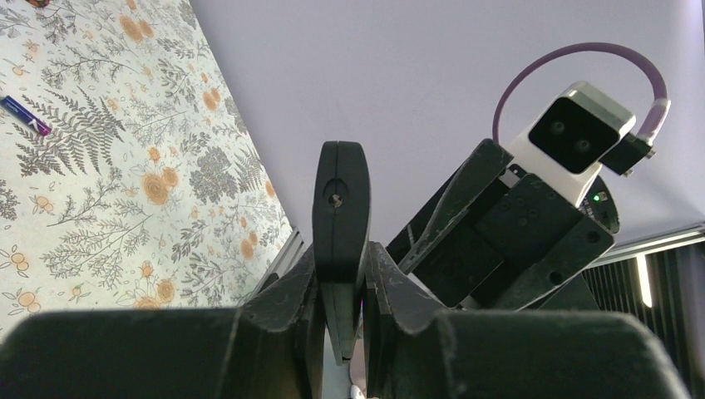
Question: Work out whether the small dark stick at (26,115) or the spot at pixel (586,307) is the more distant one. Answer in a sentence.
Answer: Of the pair the small dark stick at (26,115) and the spot at pixel (586,307), the one farther out is the spot at pixel (586,307).

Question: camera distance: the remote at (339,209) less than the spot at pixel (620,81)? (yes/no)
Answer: Yes

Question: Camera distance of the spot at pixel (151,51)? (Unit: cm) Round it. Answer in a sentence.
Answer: The range from the camera to the spot at pixel (151,51) is 58 centimeters.

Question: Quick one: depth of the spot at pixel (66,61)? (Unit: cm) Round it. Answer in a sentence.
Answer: In this image, the depth of the spot at pixel (66,61) is roughly 42 centimeters.

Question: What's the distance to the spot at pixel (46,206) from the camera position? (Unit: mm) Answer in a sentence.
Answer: The spot at pixel (46,206) is at a depth of 346 millimeters.

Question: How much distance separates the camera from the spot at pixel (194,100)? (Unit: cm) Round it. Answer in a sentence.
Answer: The range from the camera to the spot at pixel (194,100) is 66 centimeters.

